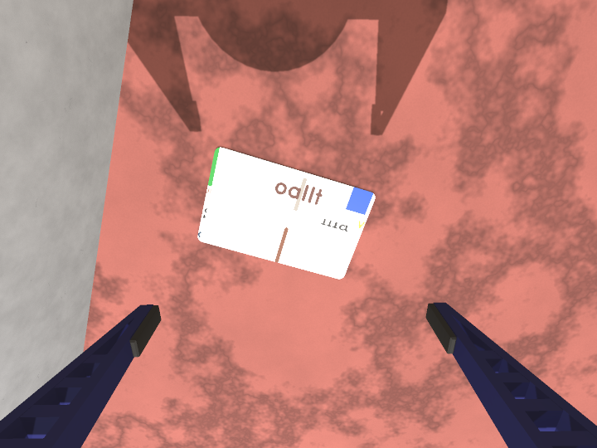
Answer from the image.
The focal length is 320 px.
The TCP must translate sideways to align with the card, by 0.6 cm left.
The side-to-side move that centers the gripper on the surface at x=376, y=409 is 5.7 cm right.
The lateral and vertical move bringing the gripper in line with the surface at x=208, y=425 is 6.2 cm left and 15.9 cm down.
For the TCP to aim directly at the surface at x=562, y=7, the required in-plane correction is 11.6 cm right and 9.6 cm up.
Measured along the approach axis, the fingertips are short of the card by 8.3 cm.
